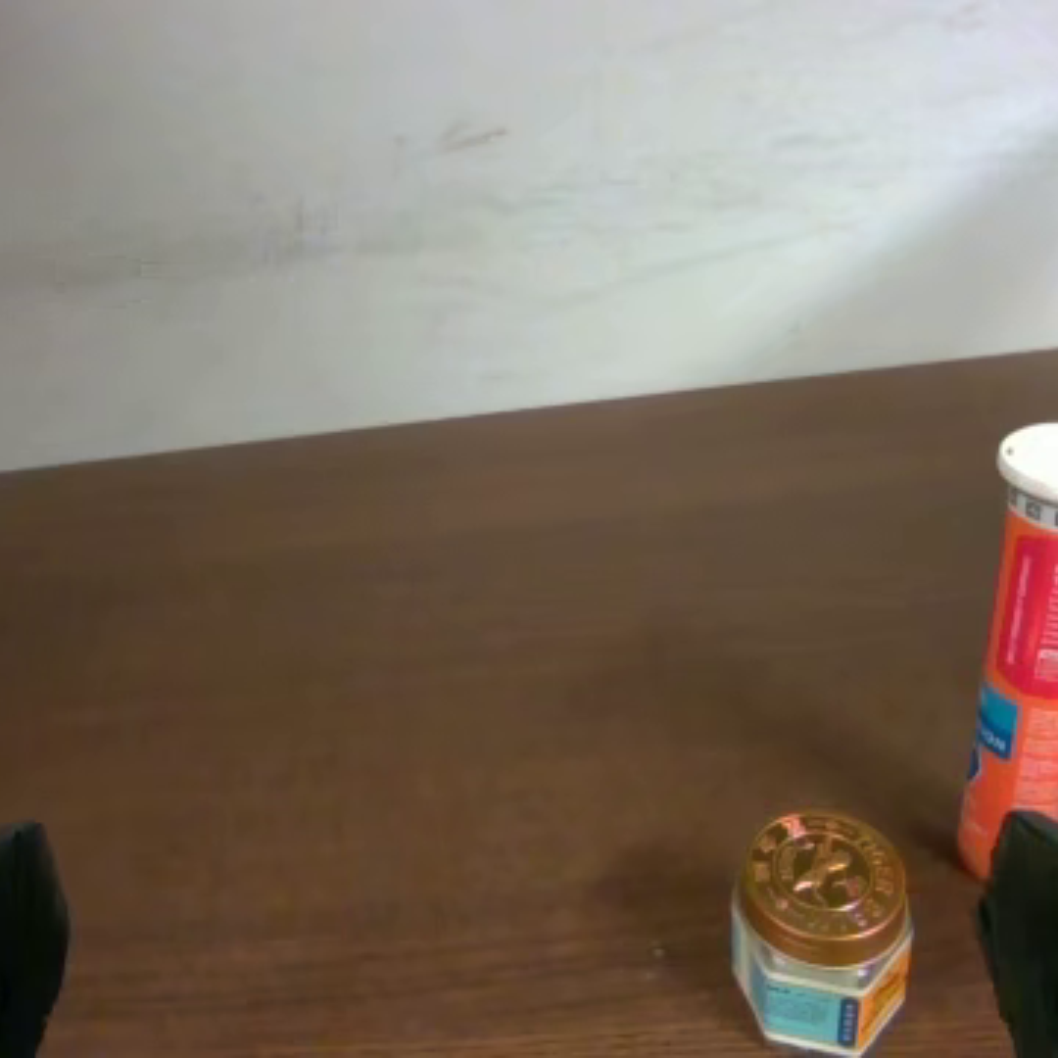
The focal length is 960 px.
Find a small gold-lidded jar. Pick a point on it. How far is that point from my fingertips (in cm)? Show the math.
Where the fingertips would meet: at (524, 870), depth ≈ 9.5 cm
Small gold-lidded jar: at (818, 897), depth ≈ 22.2 cm
Forward = object depth - fingertip depth = 22.2 - 9.5 = 12.7 cm
Right of the fingertips ≈ 6.7 cm
Down from the fingertips ≈ 5.2 cm
Straight-line distance = sqrt(forward^2 + right^2 + down^2) = sqrt(12.7^2 + 6.7^2 + 5.2^2) = 15.3 cm
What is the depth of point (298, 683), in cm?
40.8
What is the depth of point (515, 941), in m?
0.283
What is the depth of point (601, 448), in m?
0.570
